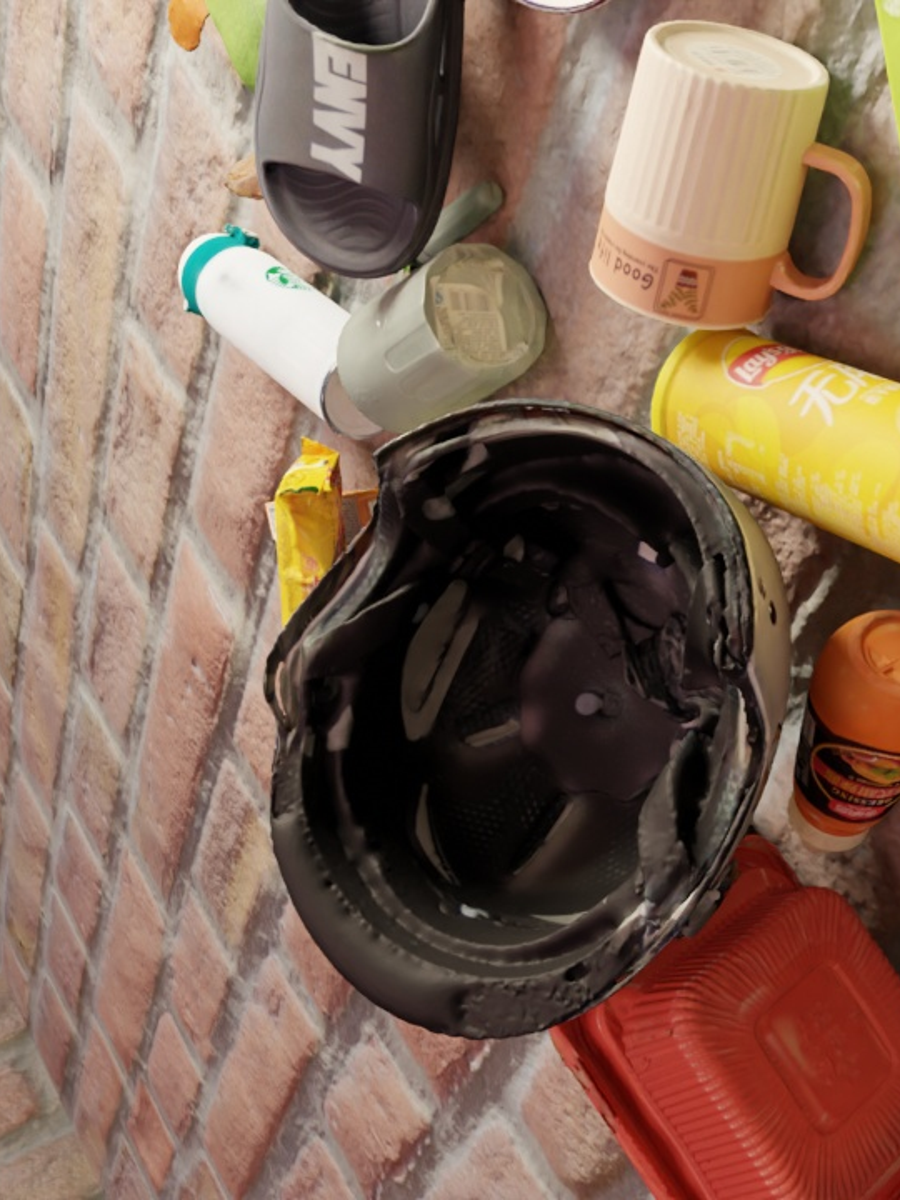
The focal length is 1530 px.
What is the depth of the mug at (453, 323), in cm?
86.6
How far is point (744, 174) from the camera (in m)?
0.612
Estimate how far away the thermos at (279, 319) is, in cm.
102.7
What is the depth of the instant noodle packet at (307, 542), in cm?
101.3
